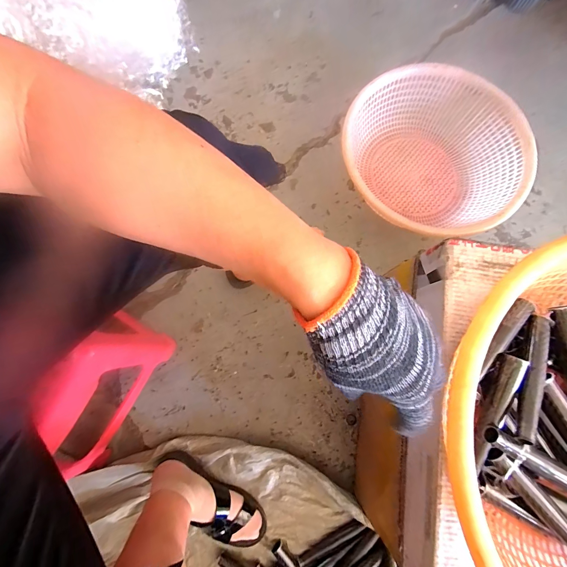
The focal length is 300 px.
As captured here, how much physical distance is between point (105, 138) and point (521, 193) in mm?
741

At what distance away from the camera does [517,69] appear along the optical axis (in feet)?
2.691

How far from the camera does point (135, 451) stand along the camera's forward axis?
0.604m

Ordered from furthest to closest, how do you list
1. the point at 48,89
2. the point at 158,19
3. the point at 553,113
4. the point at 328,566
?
1. the point at 553,113
2. the point at 158,19
3. the point at 328,566
4. the point at 48,89

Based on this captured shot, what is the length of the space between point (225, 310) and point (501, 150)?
2.386 feet

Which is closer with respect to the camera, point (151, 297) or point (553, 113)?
point (151, 297)

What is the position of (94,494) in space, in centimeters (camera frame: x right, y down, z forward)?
(-36.0, 40.2, 56.5)

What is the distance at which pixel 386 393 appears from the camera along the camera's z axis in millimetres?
186

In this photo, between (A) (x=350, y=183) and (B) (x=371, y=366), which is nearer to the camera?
(B) (x=371, y=366)

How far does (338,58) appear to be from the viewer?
2.669ft

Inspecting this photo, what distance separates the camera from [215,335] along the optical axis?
2.175ft

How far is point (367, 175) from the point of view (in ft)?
2.442

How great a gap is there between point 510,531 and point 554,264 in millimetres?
308

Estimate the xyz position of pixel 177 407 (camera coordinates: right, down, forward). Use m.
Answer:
(-0.227, 0.264, 0.633)

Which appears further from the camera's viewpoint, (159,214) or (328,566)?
(328,566)

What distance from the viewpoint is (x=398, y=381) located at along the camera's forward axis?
0.179 m

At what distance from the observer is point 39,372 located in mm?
336

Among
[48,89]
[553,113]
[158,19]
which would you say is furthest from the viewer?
[553,113]

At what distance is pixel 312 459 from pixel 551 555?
0.378m

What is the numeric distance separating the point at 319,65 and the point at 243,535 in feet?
3.641

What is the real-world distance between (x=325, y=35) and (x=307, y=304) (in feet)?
3.199

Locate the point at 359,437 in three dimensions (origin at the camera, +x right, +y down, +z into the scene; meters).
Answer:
(0.157, 0.319, 0.616)

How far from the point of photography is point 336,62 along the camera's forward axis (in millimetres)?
810
